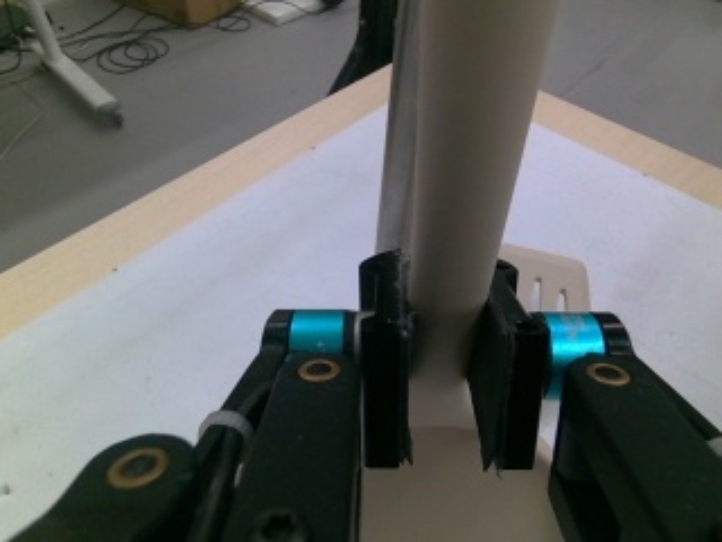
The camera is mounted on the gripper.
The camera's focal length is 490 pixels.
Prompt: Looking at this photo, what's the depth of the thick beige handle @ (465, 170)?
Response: 6.6 centimetres

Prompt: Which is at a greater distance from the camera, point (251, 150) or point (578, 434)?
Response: point (251, 150)

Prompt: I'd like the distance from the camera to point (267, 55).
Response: 187.6 centimetres

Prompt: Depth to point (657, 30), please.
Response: 218.7 centimetres

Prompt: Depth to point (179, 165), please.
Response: 144.7 centimetres

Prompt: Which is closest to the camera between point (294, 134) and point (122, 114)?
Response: point (294, 134)

